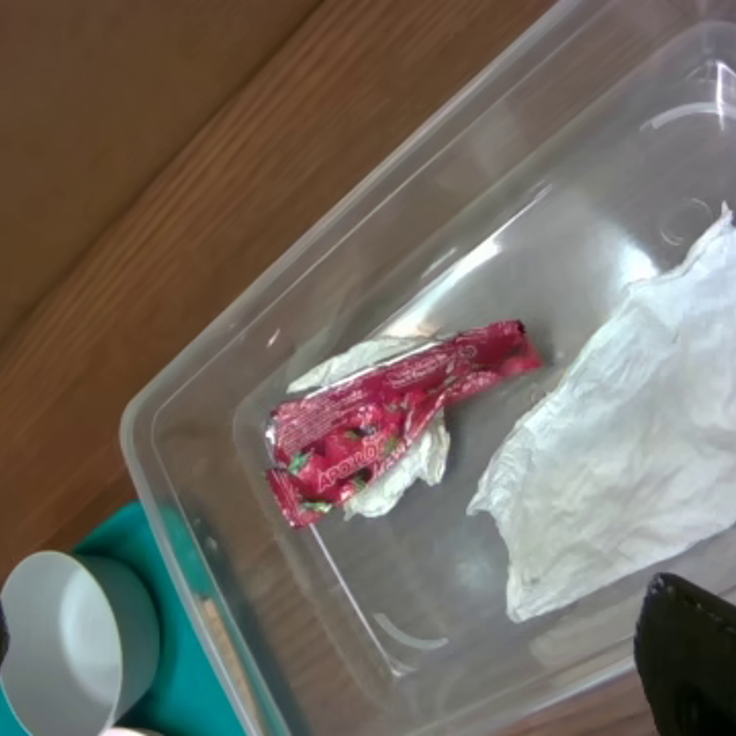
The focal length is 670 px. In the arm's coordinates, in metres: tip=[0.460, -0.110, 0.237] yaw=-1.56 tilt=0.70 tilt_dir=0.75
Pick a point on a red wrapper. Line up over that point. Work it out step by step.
Red wrapper: at (344, 430)
Spot straight below the gripper: (574, 477)
Offset right in the image ≈ -0.098 m
Offset up in the image ≈ 0.019 m
Image right, in the arm's axes = (cos(yaw), sin(yaw)) = (cos(-1.56), sin(-1.56)) = (0.011, -1.000)
Image up, in the arm's axes = (-sin(yaw), cos(yaw)) = (1.000, 0.011)
Move = offset right × image right + offset up × image up = -0.098 × (0.011, -1.000) + 0.019 × (1.000, 0.011) = (0.018, 0.098) m
New position = tip + move = (0.460, -0.110) + (0.018, 0.098) = (0.478, -0.012) m
Distance to move = √(0.018² + 0.098²) = 0.100 m
Lined up before moving (within 0.02 m)? 0.100 ≥ 0.02, so no
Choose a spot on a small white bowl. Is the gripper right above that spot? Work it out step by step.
Small white bowl: at (74, 600)
Spot straight below the gripper: (574, 477)
Offset right in the image ≈ -0.332 m
Offset up in the image ≈ -0.104 m
Image right, in the arm's axes = (cos(yaw), sin(yaw)) = (cos(-1.56), sin(-1.56)) = (0.011, -1.000)
Image up, in the arm's axes = (-sin(yaw), cos(yaw)) = (1.000, 0.011)
Move = offset right × image right + offset up × image up = -0.332 × (0.011, -1.000) + (-0.104) × (1.000, 0.011) = (-0.108, 0.331) m
New position = tip + move = (0.460, -0.110) + (-0.108, 0.331) = (0.352, 0.221) m
Distance to move = √((-0.108)² + 0.331²) = 0.348 m
Lined up (within 0.02 m)? 0.348 ≥ 0.02, so no
